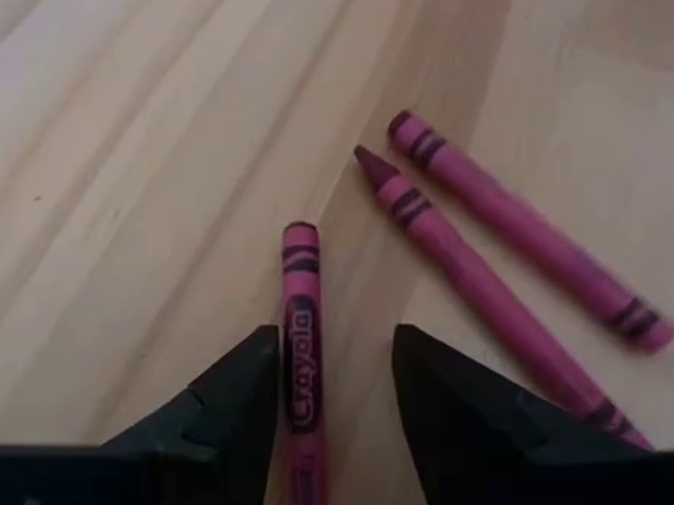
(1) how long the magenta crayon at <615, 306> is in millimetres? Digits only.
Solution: 72
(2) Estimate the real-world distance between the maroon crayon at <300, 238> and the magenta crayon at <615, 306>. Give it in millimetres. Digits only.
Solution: 64
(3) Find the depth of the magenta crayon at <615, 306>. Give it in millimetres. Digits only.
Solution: 96
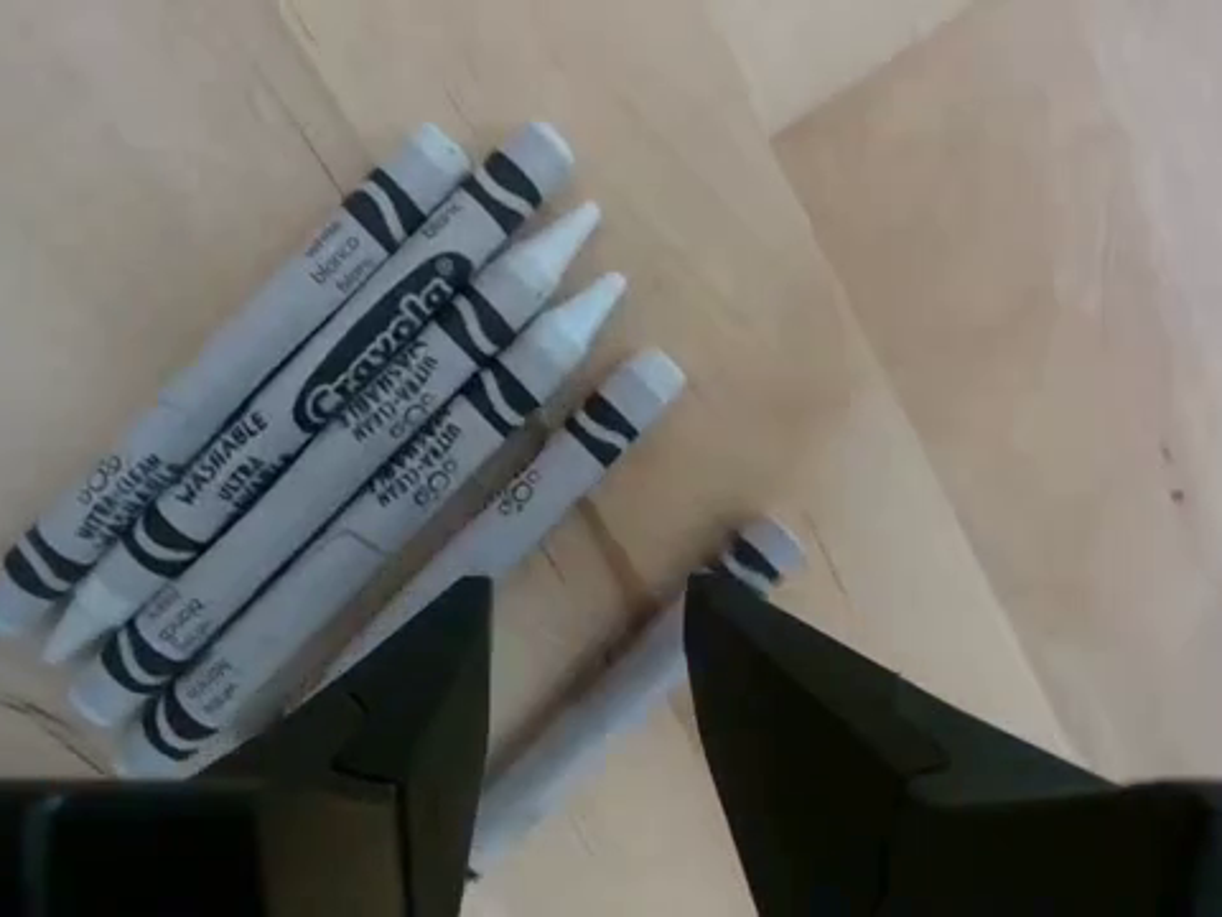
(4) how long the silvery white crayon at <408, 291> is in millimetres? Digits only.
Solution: 83
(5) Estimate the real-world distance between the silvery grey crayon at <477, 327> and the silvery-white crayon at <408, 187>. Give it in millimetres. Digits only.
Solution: 18
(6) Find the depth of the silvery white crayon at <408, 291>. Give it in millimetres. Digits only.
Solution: 100
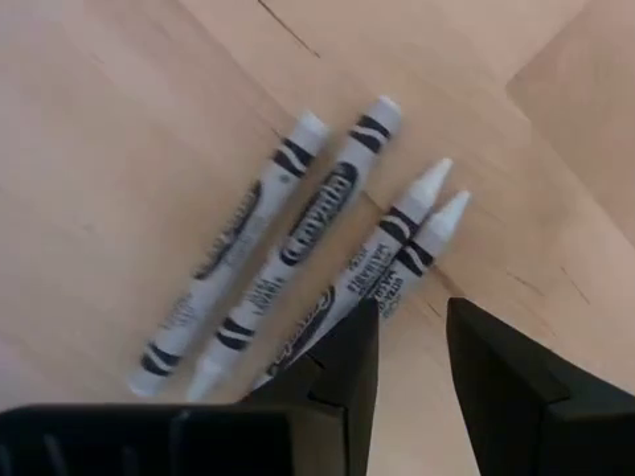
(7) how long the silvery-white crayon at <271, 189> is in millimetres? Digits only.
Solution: 87
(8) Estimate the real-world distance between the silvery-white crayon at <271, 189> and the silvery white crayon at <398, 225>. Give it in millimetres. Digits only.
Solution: 34
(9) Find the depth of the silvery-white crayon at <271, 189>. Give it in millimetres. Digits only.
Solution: 109
